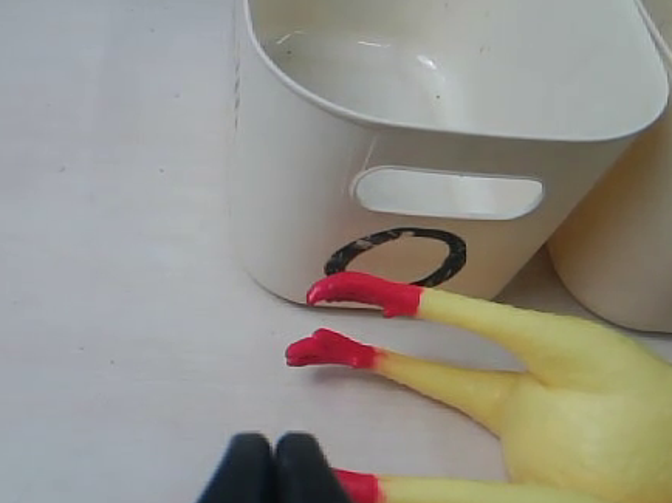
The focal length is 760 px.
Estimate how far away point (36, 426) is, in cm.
33.9
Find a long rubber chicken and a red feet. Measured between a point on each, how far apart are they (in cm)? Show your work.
Long rubber chicken: pixel (629, 427), depth ≈ 28.9 cm
Red feet: pixel (398, 299), depth ≈ 31.7 cm
Offset across the image ≈ 9.4 cm
Depth offset = 31.7 − 28.9 = 2.8 cm
Straight-line distance = √(offset across the image² + depth offset²) = √(9.4² + 2.8²) = 9.8 cm
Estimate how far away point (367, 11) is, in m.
0.51
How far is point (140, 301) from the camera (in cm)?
38.6
